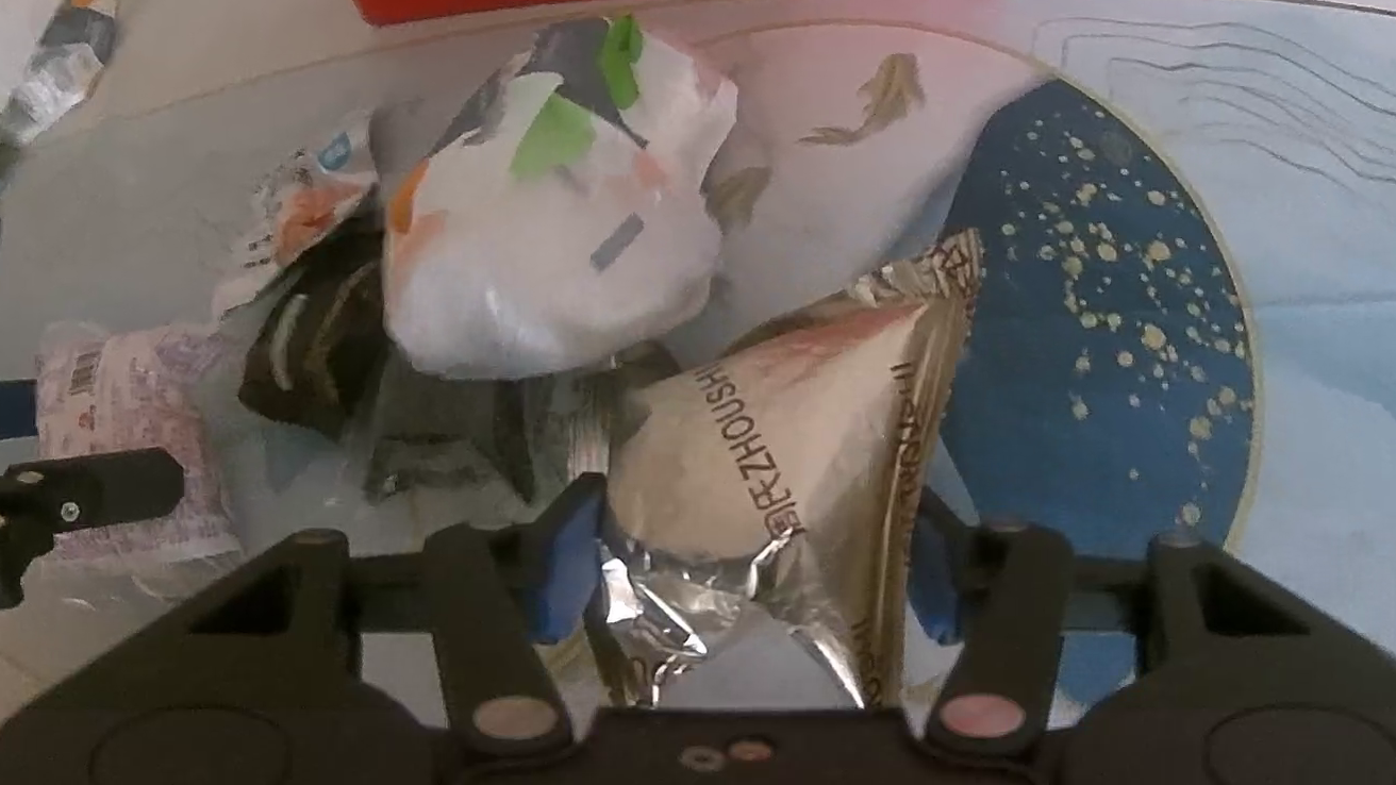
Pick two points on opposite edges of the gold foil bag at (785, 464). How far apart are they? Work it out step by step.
Physical size: about 4.9 cm
Edge pixels: (615, 432), (920, 491)
Size in the image = sqrt((920 - 615)^2 + (491 - 432)^2) = 311 px
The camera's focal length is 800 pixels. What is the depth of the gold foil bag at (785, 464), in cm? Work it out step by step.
Depth = focal length * physical size / size in the image = 800 * 4.9 / 311 = 12.6 cm
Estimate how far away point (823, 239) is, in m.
0.213
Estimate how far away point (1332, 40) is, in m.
0.229
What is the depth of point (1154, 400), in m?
0.175
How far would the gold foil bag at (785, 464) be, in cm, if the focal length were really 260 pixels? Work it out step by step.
Depth = focal length * physical size / size in the image = 260 * 4.9 / 311 = 4.1 cm
